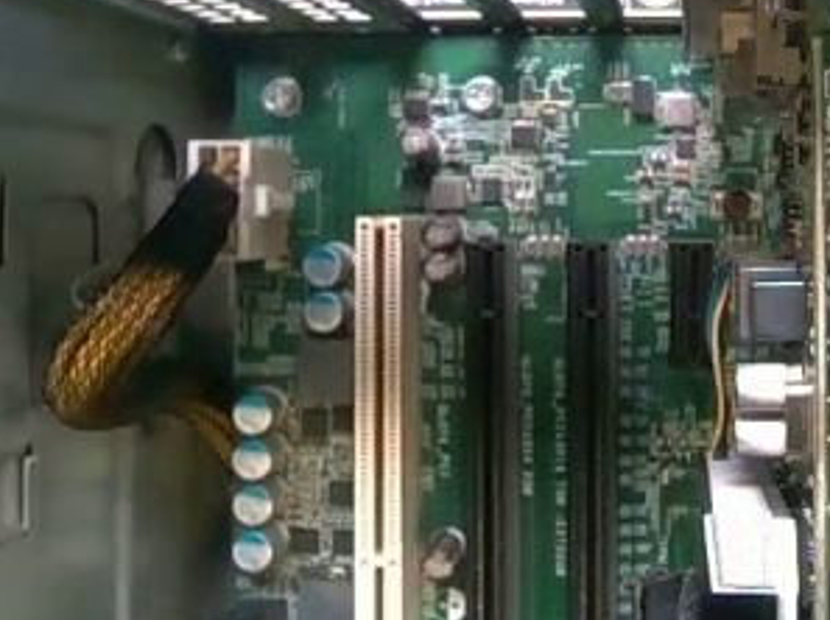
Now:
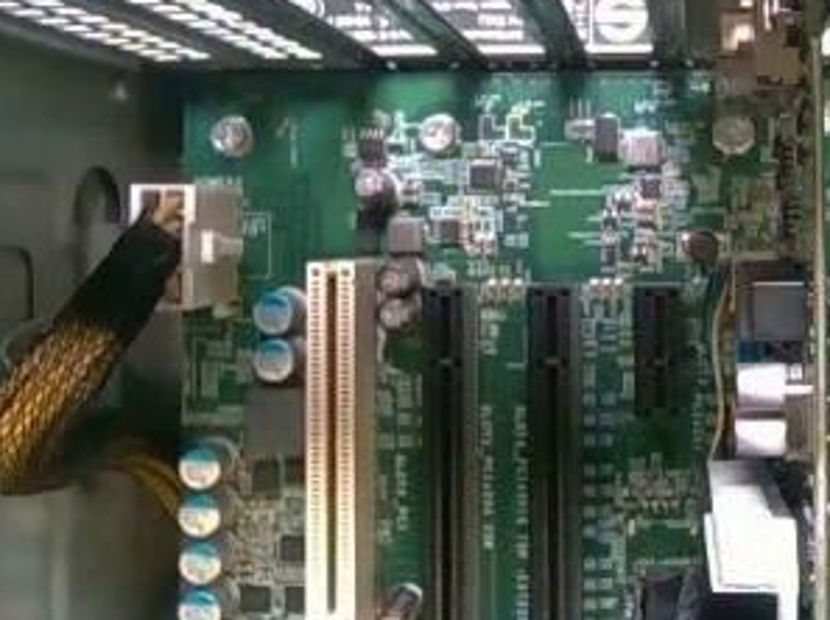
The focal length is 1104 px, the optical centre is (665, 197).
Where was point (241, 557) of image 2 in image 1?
[291, 500]
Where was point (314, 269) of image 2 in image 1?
[363, 223]
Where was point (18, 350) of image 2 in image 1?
[89, 291]
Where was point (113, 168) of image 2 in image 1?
[170, 126]
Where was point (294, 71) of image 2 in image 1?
[342, 34]
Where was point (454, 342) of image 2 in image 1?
[495, 295]
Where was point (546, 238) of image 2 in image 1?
[584, 196]
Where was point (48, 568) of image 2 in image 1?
[113, 503]
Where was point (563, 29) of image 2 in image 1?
out of view
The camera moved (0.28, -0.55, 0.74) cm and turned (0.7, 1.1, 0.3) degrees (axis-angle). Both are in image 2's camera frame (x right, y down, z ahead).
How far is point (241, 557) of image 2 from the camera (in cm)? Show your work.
Match in image 1: (291, 500)
Lens distortion: small
Corrected for the turn = (291, 500) rotated by (-0.7, -1.1, -0.3) degrees = (268, 519)
Shift in y = 519 - 557 = -38 px
Pixels from centre = 519 - 197 = 322 px
Depth = (focal length * move down - pixels from centre * move ahead) / shift = (1104 * (-0.55) - 322 * 0.74) / (-38) = (-607.2 - 238.28) / (-38) = -845.48 / (-38) = 22.2 cm
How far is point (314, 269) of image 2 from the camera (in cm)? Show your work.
Match in image 1: (363, 223)
Lens distortion: small
Corrected for the turn = (363, 223) rotated by (-0.7, -1.1, -0.3) degrees = (340, 238)
Shift in y = 238 - 269 = -31 px
Pixels from centre = 238 - 197 = 41 px
Depth = (focal length * move down - pixels from centre * move ahead) / shift = (1104 * (-0.55) - 41 * 0.74) / (-31) = (-607.2 - 30.34) / (-31) = -637.54 / (-31) = 20.6 cm
